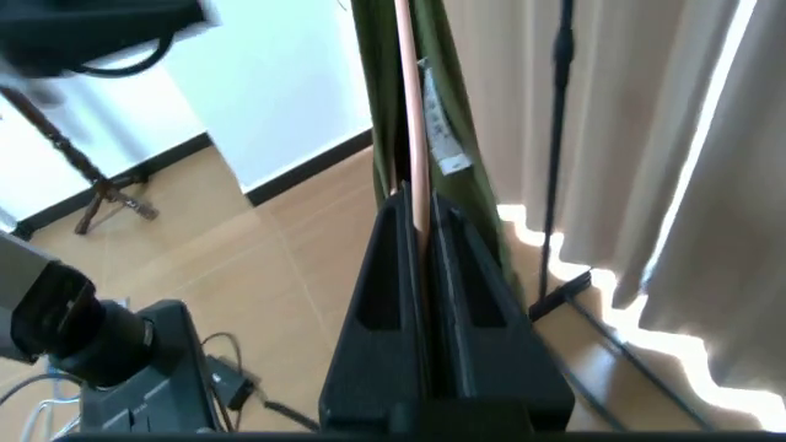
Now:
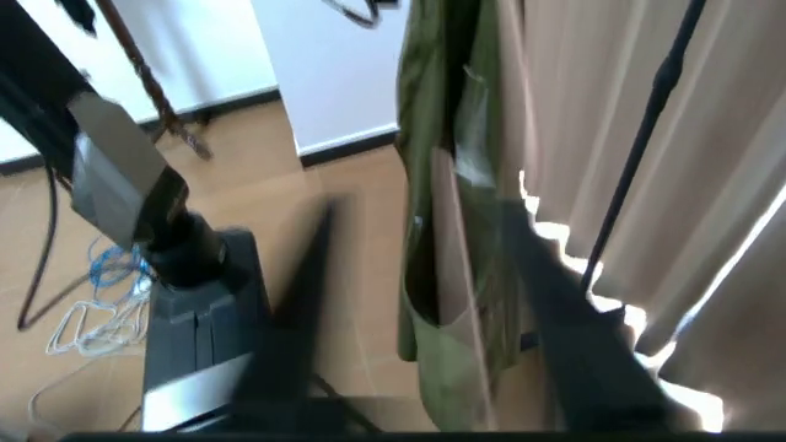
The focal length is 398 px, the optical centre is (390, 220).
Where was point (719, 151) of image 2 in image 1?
[632, 109]
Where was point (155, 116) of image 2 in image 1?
[87, 187]
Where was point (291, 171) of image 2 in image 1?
[242, 210]
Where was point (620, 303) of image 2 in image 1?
[587, 267]
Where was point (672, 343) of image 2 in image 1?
[641, 295]
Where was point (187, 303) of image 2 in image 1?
[119, 400]
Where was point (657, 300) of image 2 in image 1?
[619, 258]
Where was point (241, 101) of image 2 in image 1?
[176, 151]
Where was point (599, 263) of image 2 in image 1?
[556, 235]
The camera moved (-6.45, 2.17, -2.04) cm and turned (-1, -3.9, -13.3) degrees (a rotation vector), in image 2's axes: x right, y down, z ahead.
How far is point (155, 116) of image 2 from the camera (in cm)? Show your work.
Same point in image 1: (87, 187)
Lens distortion: small
Corrected for the turn = (87, 187) rotated by (1, 3.9, 13.3) degrees = (142, 119)
Parallax in x = 142 - 155 = -13 px
Pixels from centre = 142 - 390 = -248 px
Depth = (focal length * move right - pixels from centre * move ahead) / parallax = (398 * (-6.45) - (-248) * (-2.04)) / (-13) = (-2567.1 - 505.92) / (-13) = -3073.02 / (-13) = 236.4 cm
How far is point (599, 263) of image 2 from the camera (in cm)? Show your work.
Same point in image 1: (556, 235)
Lens distortion: small
Corrected for the turn = (556, 235) rotated by (1, 3.9, 13.3) degrees = (581, 271)
Parallax in x = 581 - 599 = -18 px
Pixels from centre = 581 - 390 = 191 px
Depth = (focal length * move right - pixels from centre * move ahead) / parallax = (398 * (-6.45) - 191 * (-2.04)) / (-18) = (-2567.1 - (-389.64)) / (-18) = -2177.46 / (-18) = 121.0 cm
